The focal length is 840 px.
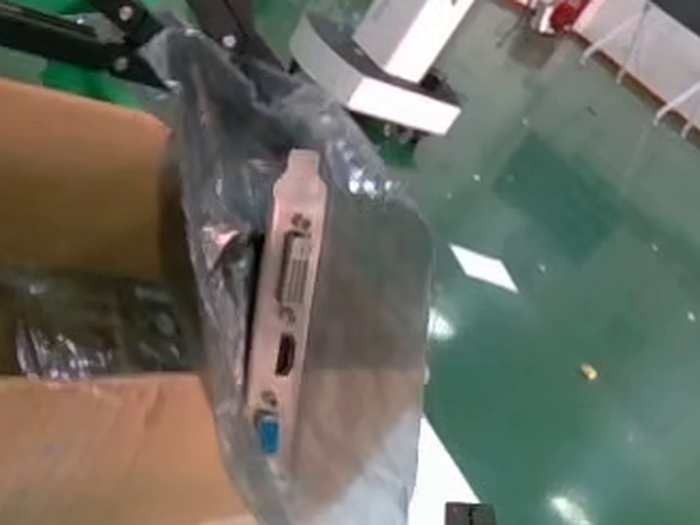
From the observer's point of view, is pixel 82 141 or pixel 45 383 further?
pixel 82 141

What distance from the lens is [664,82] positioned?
7.108 metres

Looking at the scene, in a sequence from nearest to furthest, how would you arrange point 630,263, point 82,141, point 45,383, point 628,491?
point 45,383 < point 82,141 < point 628,491 < point 630,263

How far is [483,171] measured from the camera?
3755 millimetres

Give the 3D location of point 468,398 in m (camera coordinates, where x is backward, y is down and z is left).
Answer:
(-2.249, 0.361, -0.320)

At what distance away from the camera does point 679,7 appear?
6762 mm

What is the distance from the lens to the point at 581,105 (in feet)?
19.463

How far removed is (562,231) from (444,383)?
164.8 centimetres

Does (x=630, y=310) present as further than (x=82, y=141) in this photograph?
Yes

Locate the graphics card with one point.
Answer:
(272, 321)

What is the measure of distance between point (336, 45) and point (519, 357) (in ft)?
4.562

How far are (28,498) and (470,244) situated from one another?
2.737m

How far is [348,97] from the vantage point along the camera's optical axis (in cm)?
310.3

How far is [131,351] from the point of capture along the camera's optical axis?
0.578 metres

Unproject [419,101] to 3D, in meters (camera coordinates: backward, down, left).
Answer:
(-3.307, -0.645, -0.279)

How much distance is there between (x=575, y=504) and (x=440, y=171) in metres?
1.708

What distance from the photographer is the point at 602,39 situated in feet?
24.171

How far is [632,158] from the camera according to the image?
5.489 metres
